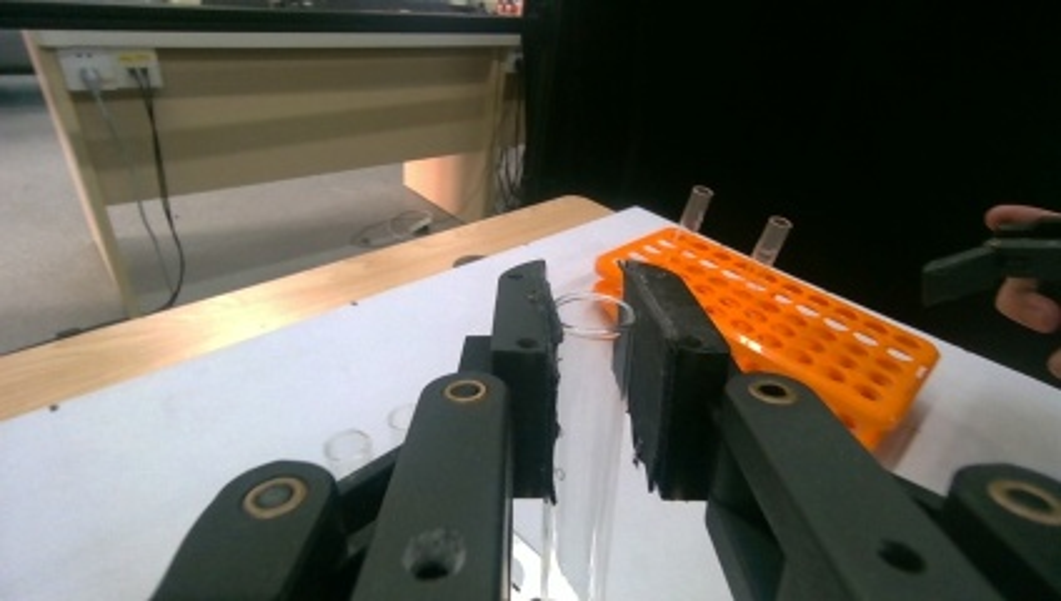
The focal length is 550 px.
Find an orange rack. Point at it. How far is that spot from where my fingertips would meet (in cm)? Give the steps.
Where the fingertips would meet: pixel (578, 310), depth ≈ 11.2 cm
Orange rack: pixel (802, 334), depth ≈ 39.5 cm
Forward = object depth - fingertip depth = 39.5 - 11.2 = 28.3 cm
Right of the fingertips ≈ 18.8 cm
Down from the fingertips ≈ 2.3 cm
Total distance = √(forward² + right² + down²) = √(28.3² + 18.8² + 2.3²) = 34.1 cm
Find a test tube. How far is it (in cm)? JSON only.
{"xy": [779, 226], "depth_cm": 39.1}
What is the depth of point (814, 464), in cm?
6.0
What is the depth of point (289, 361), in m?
0.381
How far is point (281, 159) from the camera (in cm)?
150.6
